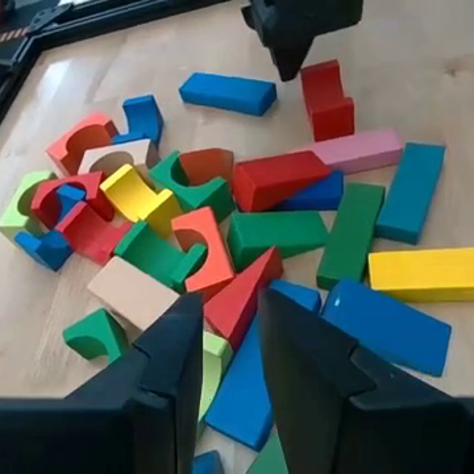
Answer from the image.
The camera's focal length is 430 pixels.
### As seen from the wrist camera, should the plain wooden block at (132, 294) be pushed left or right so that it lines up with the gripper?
Right

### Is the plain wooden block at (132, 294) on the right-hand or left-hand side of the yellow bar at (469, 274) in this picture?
Left

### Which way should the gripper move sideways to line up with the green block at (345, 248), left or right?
Right

